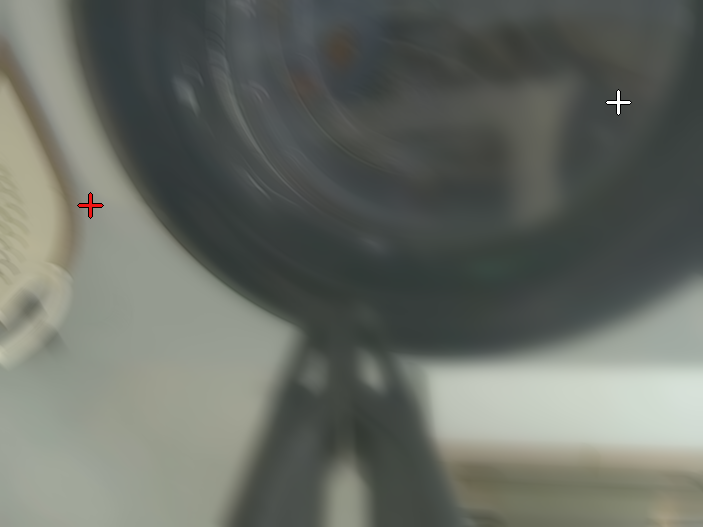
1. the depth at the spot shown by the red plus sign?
19.0 inches.
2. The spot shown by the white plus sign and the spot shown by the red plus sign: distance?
17.0 inches.
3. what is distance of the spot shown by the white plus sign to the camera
15.3 inches.
